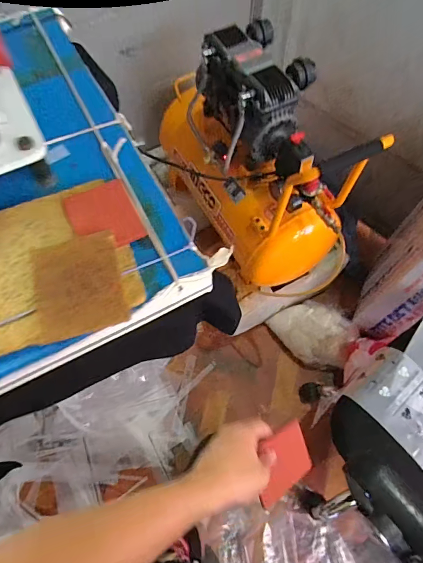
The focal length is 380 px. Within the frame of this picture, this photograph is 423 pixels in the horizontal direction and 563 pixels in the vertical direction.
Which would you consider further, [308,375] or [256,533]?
[308,375]

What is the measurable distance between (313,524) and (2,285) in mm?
1214

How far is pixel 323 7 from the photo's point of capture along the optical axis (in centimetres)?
115.0

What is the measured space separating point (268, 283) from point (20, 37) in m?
0.877

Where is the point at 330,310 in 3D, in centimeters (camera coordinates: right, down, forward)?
(43.2, 10.6, 138.3)

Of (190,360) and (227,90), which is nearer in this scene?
(227,90)

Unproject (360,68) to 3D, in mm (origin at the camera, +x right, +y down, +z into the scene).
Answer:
(476, -680, 1217)

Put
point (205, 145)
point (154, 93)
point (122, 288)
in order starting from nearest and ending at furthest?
point (122, 288), point (205, 145), point (154, 93)

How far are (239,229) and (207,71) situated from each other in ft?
1.360

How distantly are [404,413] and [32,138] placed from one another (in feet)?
2.830

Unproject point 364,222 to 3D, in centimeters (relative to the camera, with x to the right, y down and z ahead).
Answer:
(66.2, -25.4, 164.5)

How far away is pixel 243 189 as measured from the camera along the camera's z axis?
1060 millimetres

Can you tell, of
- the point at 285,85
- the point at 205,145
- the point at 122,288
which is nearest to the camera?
the point at 122,288

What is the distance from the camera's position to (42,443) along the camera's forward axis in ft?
4.147

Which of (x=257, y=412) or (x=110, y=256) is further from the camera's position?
(x=257, y=412)

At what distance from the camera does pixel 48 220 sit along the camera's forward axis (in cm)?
47.7

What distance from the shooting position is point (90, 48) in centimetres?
108.0

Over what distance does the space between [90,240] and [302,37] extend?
1.180m

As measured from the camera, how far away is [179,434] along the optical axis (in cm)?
132.1

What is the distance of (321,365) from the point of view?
1.362 metres

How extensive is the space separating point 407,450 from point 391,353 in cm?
20.9

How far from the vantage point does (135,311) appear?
1.432ft

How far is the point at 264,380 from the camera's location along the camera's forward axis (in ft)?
4.611
